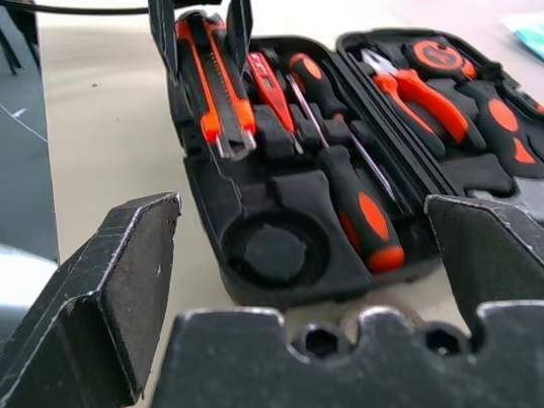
Question: Point column 258, row 239 vs point column 486, row 281, which is nearer the lens?
Answer: point column 486, row 281

Question: Compute the depth of point column 257, row 389 in camera coordinates. Give it in inches.
Answer: 1.7 inches

Question: When you look at this photo, can you tell me which of the two, point column 370, row 173 or point column 423, row 114, is positioned farther away from the camera that took it?
Answer: point column 423, row 114

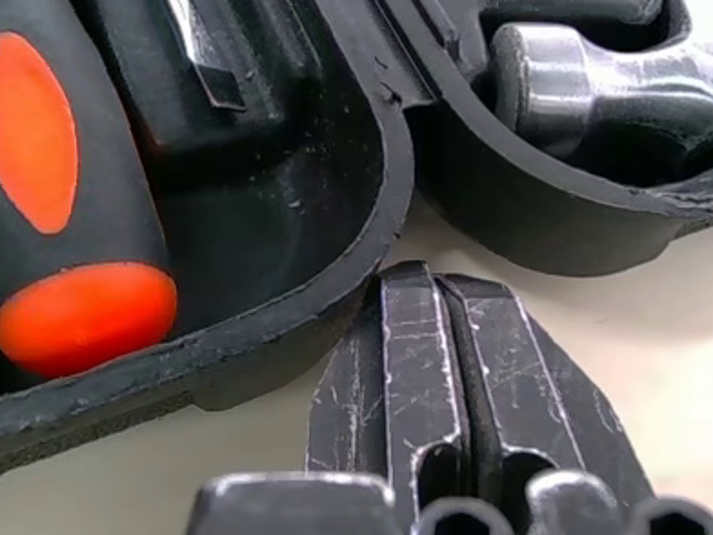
Question: Point column 517, row 397 vs point column 524, row 151, which is nearer the lens?
Answer: point column 517, row 397

Question: Compute the depth of point column 530, row 122 in camera coordinates. Give it in inches.
Answer: 4.4 inches

Question: When you look at this photo, can you tell me which of the two, point column 373, row 434 or point column 550, row 141, is positioned farther away from the camera that took it?
Answer: point column 550, row 141

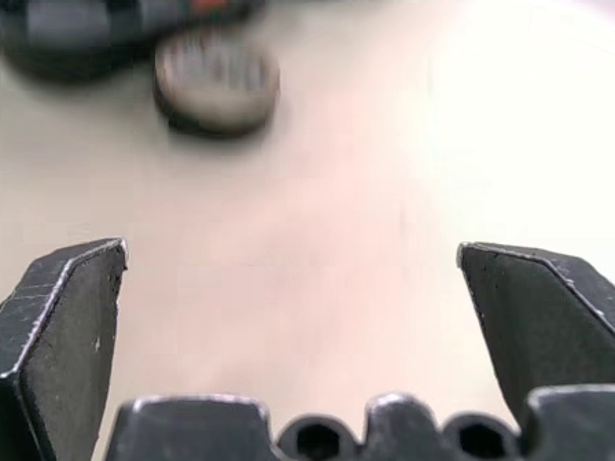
Question: Point column 500, row 434 vs point column 497, row 255, which is nearer the lens?
Answer: point column 500, row 434

Question: Compute the depth of point column 327, row 302 in camera coordinates. Give it in inches.
Answer: 6.8 inches

Question: When you look at this photo, can you tell me which of the two, point column 33, row 434 or point column 538, row 284, is positioned farther away from the camera that took it?
Answer: point column 538, row 284

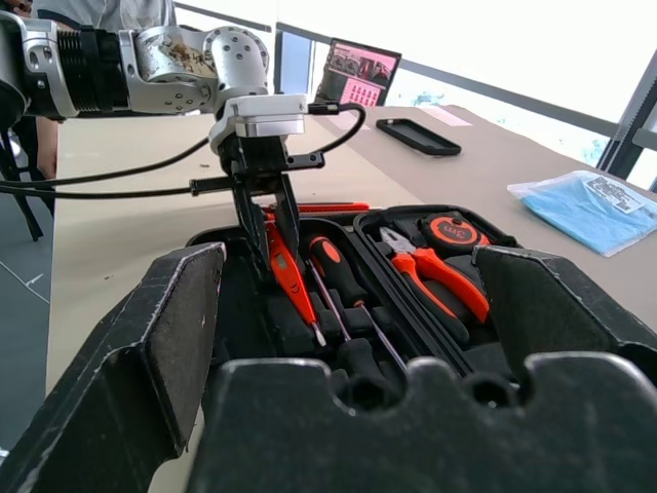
Question: Point column 387, row 239 vs point column 120, row 64, which is nearer the lens?
Answer: point column 120, row 64

Question: Compute the depth of point column 348, row 338 in camera coordinates. Give it in inches.
Answer: 10.1 inches

Question: When you look at this photo, can you tell me which of the two, point column 86, row 440 or point column 306, row 313, is positioned farther away from the camera that took it?
Answer: point column 306, row 313

